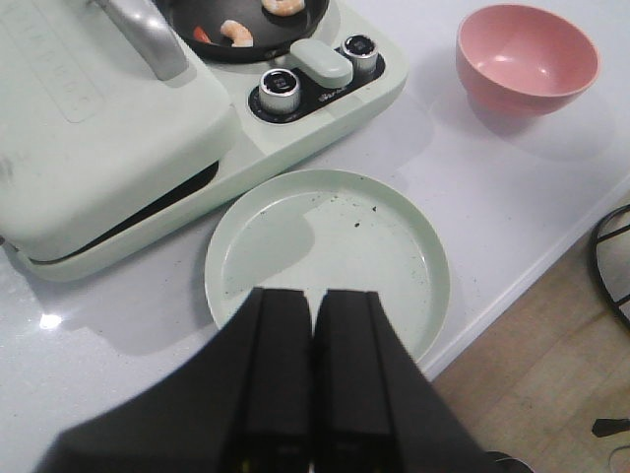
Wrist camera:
camera depth of the spot at (x=553, y=123) ... 497 millimeters
camera depth of the spot at (x=296, y=357) ... 89 millimeters
camera depth of the spot at (x=233, y=362) ... 83 millimeters
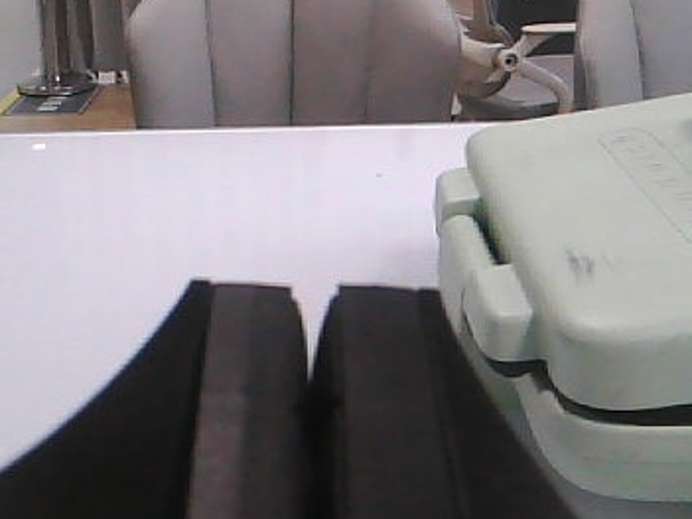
camera depth of the spot at (x=623, y=403) ... 372 millimeters
camera depth of the spot at (x=284, y=330) ... 108 millimeters
camera depth of the spot at (x=596, y=93) ... 1278 millimeters
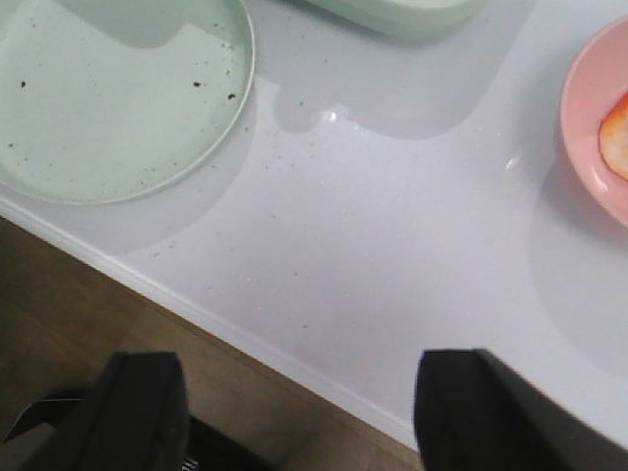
camera depth of the spot at (x=540, y=400) ... 91 millimeters
camera depth of the spot at (x=320, y=137) ... 356 millimeters
camera depth of the spot at (x=144, y=7) ... 384 millimeters
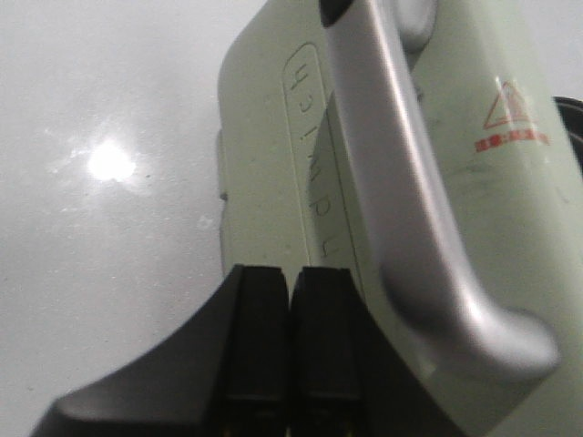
camera depth of the spot at (x=414, y=84) ... 141 millimeters
camera depth of the spot at (x=253, y=57) ... 226 millimeters
camera depth of the spot at (x=191, y=134) ... 373 millimeters
